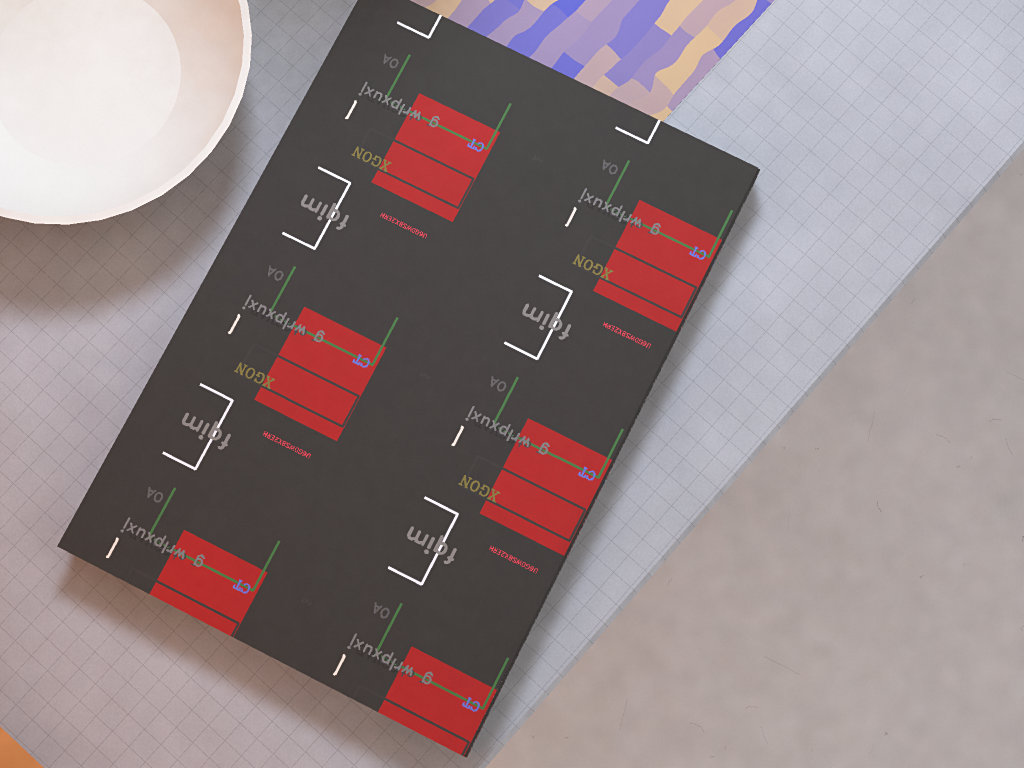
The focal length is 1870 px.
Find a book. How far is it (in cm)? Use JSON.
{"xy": [412, 367], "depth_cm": 70.4}
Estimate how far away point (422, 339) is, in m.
0.71
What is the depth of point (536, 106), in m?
0.72
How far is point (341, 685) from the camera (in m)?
0.68
